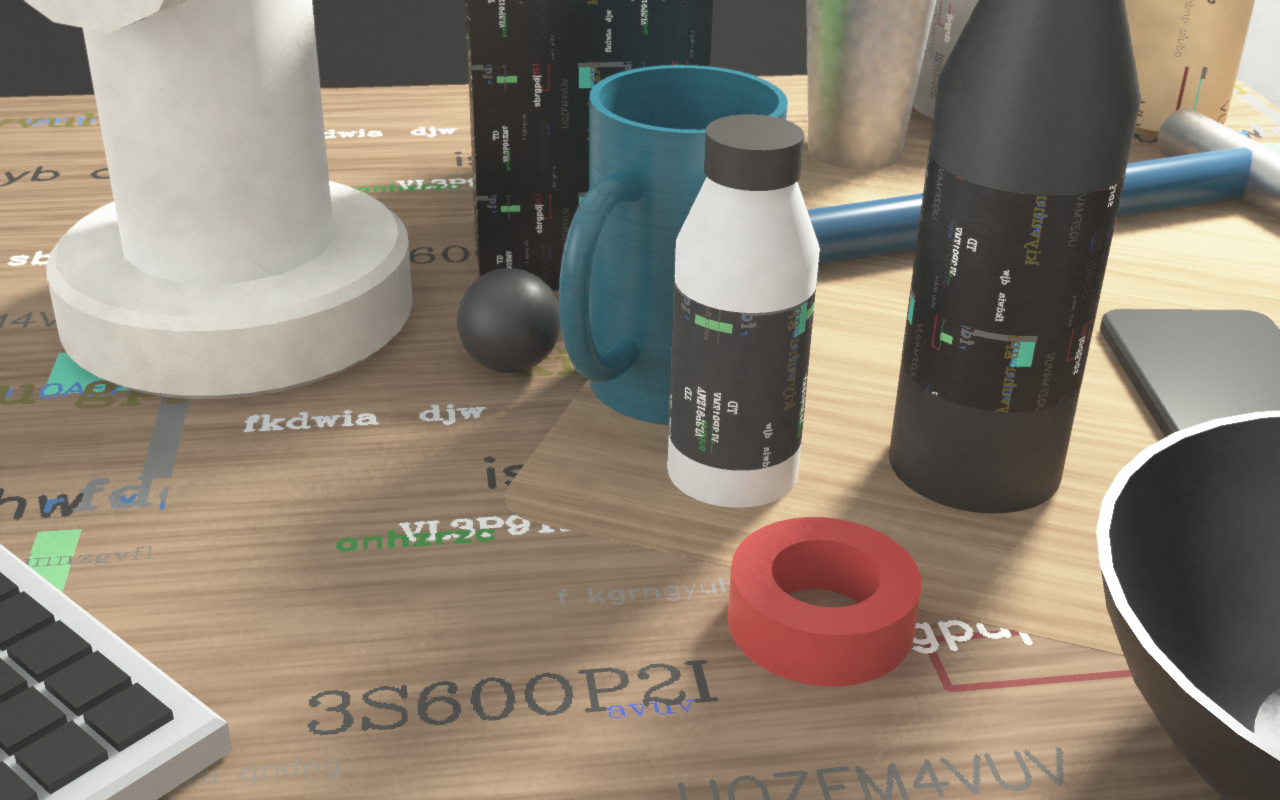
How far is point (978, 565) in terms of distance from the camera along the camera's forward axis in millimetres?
462

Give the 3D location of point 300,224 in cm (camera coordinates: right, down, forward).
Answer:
(-12.9, -6.7, 54.9)

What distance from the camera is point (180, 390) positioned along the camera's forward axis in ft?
1.744

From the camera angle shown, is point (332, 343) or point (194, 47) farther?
point (332, 343)

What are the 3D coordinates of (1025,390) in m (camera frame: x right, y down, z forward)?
(0.123, -0.003, 0.461)

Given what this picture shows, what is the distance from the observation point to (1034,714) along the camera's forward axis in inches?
15.93

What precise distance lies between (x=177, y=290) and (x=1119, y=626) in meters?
0.355

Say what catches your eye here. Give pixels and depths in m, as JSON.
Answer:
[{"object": "ball", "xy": [508, 320], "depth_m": 0.534}, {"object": "bottle", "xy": [742, 318], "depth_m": 0.449}]

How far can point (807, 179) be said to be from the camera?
0.730 m

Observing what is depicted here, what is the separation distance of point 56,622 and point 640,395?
21.3 centimetres

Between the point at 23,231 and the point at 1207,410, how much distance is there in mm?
511

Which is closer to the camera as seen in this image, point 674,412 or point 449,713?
point 449,713

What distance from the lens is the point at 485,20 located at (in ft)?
1.818

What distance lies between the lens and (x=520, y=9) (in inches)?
21.80

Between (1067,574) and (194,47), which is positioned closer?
(1067,574)

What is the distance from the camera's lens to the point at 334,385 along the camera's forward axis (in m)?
0.549

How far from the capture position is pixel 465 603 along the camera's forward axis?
0.440m

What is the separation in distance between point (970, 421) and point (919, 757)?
12.4 cm
